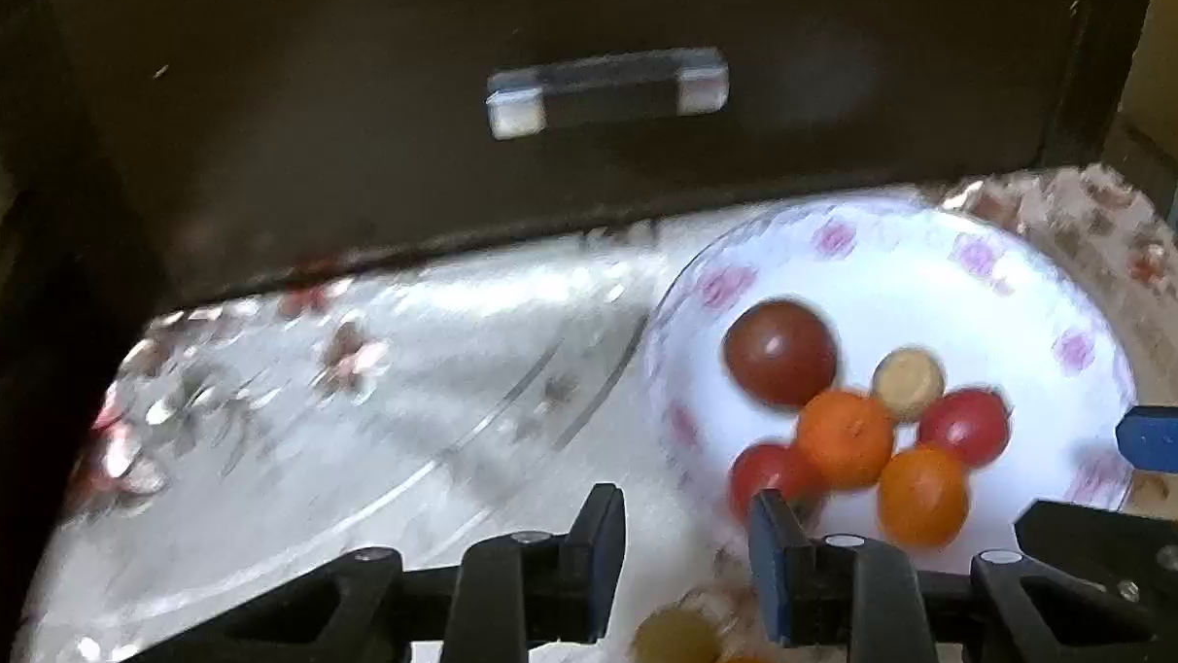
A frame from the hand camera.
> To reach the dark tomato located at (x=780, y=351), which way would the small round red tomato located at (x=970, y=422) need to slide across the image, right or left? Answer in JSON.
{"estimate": "left"}
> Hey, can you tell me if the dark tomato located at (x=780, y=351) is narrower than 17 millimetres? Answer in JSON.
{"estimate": false}
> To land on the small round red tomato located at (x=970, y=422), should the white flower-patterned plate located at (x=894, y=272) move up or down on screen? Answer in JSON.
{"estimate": "down"}
